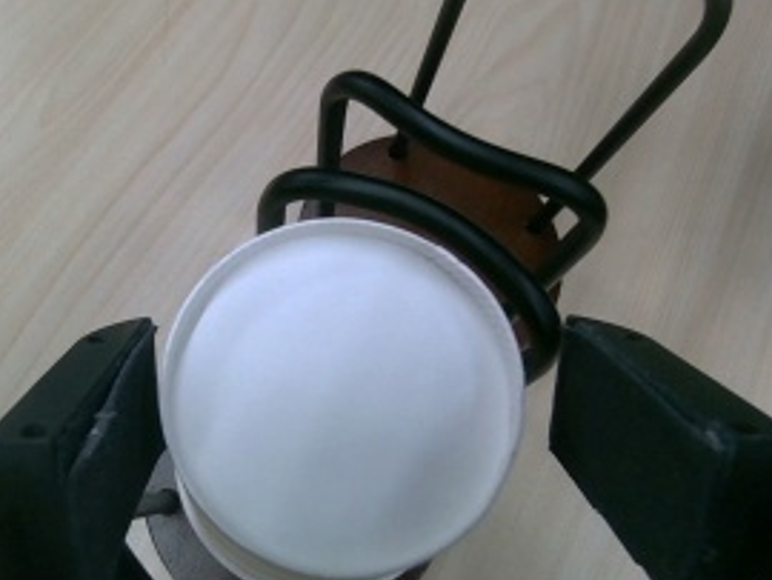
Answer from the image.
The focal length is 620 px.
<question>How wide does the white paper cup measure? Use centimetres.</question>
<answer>Around 4.7 centimetres</answer>
